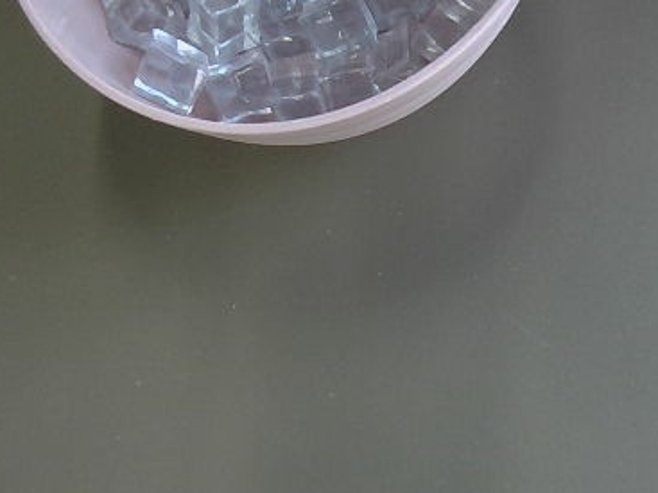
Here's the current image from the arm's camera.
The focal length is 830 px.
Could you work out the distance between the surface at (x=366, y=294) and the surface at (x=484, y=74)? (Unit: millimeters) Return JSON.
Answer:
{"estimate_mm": 107}
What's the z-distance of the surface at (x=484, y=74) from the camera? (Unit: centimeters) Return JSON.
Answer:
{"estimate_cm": 35.5}
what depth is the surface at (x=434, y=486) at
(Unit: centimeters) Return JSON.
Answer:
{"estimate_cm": 33.1}
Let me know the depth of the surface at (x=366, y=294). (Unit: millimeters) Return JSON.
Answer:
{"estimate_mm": 351}
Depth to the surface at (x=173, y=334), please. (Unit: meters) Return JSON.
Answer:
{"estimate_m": 0.368}
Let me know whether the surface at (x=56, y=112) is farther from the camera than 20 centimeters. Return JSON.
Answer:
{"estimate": true}
